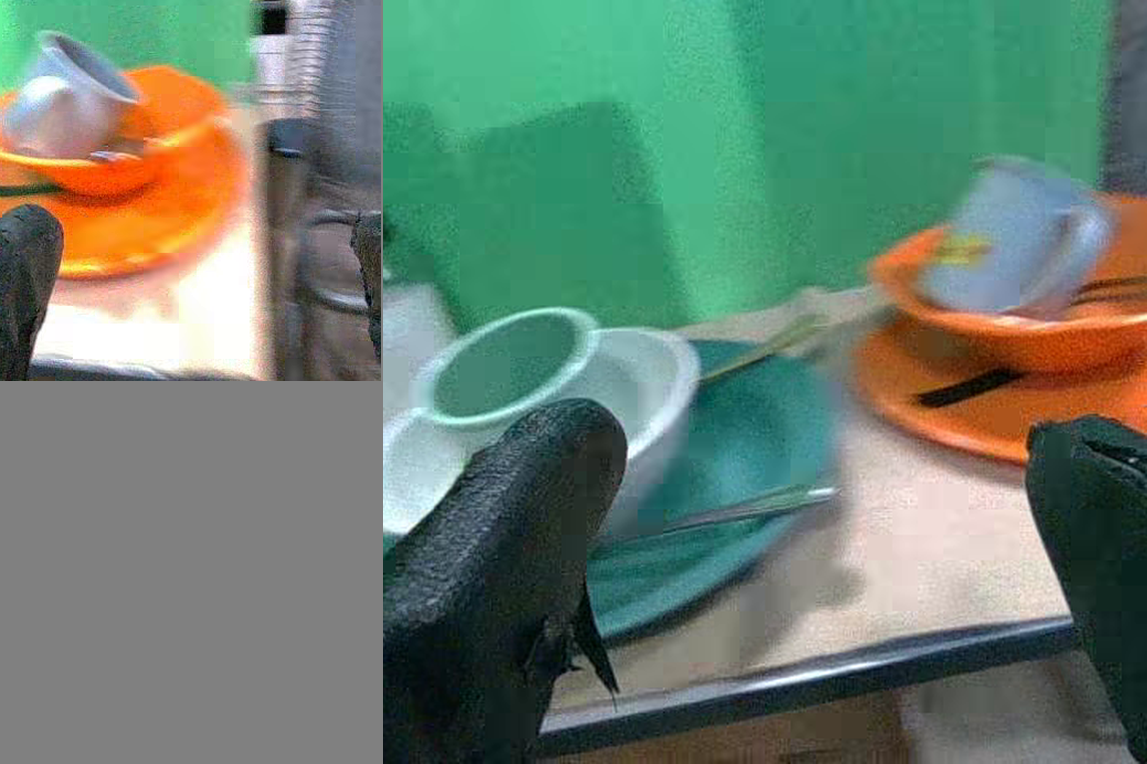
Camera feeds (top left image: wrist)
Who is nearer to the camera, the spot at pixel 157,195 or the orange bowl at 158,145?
orange bowl at 158,145
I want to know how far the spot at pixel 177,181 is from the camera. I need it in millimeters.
318
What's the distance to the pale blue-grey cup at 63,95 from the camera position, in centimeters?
27.2
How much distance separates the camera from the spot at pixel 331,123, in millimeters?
571
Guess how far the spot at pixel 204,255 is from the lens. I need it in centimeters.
25.6
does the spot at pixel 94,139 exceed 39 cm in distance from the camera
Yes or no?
No
